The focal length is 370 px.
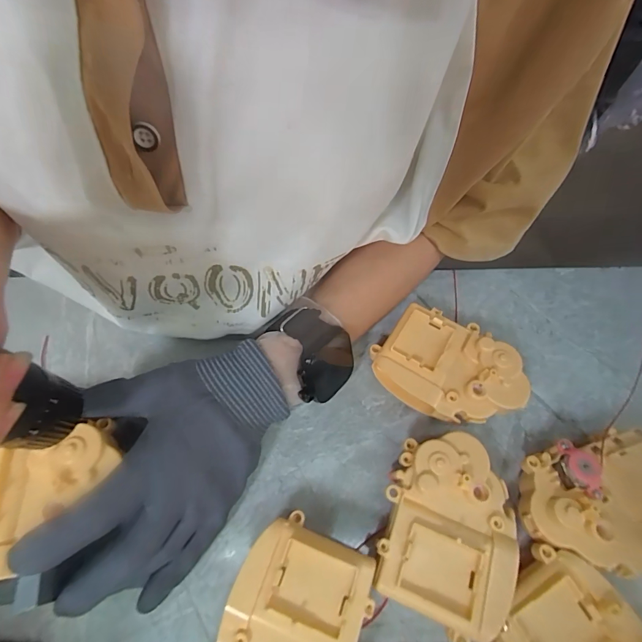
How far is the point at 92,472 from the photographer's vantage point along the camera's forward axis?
0.628ft

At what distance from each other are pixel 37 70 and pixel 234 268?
11.8 cm

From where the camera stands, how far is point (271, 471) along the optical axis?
0.827 ft

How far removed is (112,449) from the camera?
19.8 centimetres

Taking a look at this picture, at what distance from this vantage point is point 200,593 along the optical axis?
219 millimetres

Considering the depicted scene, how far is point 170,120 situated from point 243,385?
5.66 inches

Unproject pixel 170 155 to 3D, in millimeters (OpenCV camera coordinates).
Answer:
(-63, -69, 155)

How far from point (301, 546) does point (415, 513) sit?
68 millimetres

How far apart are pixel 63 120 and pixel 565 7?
0.680 feet

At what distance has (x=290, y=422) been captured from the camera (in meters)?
0.267

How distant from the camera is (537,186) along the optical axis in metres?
0.243

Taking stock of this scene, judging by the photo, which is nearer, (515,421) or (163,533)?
(163,533)

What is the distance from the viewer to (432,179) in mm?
222

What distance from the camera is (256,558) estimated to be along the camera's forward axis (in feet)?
0.663

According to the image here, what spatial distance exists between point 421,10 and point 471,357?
0.201 m

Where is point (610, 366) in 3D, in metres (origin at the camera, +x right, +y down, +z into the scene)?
(0.232, 0.037, 0.296)

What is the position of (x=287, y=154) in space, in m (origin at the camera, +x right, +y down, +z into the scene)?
(-0.014, -0.072, 0.160)

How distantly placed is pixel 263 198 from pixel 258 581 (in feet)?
0.649

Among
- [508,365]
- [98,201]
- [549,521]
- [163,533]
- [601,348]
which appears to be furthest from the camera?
[601,348]

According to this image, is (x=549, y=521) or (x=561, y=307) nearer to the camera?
(x=549, y=521)

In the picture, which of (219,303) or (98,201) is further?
(219,303)

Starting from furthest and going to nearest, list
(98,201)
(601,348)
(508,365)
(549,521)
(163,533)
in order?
(601,348) → (508,365) → (549,521) → (163,533) → (98,201)

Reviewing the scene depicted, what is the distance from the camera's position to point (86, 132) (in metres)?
0.139
